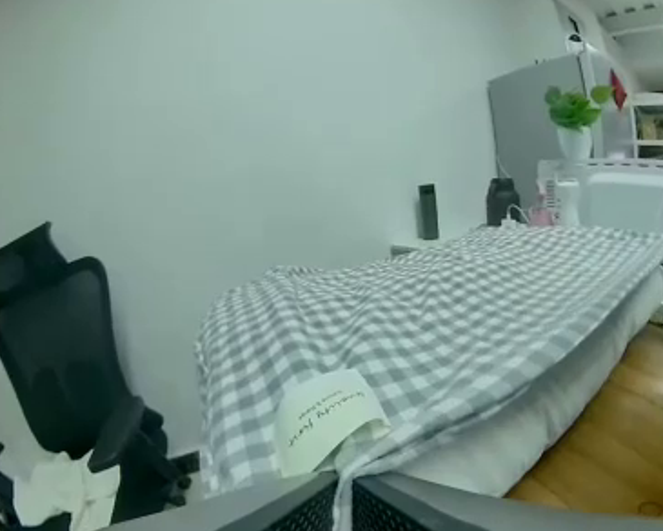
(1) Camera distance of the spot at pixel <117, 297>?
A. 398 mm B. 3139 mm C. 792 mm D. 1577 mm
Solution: C. 792 mm
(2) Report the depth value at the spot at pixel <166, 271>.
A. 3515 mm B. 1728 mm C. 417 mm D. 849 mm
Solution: D. 849 mm
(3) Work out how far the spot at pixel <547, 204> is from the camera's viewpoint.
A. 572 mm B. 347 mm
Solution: A. 572 mm
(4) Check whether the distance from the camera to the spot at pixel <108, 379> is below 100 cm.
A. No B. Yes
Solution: B. Yes
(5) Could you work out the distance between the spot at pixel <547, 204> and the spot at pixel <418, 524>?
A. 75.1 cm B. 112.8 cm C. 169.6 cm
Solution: A. 75.1 cm
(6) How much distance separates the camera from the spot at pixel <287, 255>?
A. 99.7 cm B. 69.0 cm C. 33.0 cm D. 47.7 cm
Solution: A. 99.7 cm
